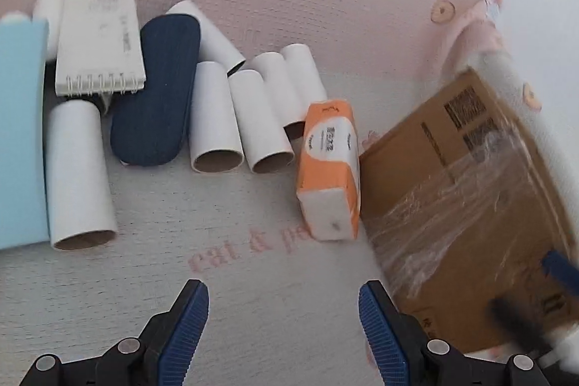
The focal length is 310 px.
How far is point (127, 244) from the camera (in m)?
0.196
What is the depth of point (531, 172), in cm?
18.5
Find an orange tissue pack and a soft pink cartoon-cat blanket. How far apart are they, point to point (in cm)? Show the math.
Orange tissue pack: pixel (328, 169), depth: about 23.4 cm
Soft pink cartoon-cat blanket: pixel (245, 235), depth: about 25.4 cm
Difference across the image: about 8.4 cm
Depth difference = 25.4 - 23.4 = 2.0 cm
Distance = sqrt(difference across the image^2 + depth difference^2) = sqrt(8.4^2 + 2.0^2) = 8.6 cm
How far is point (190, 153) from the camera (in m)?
0.238
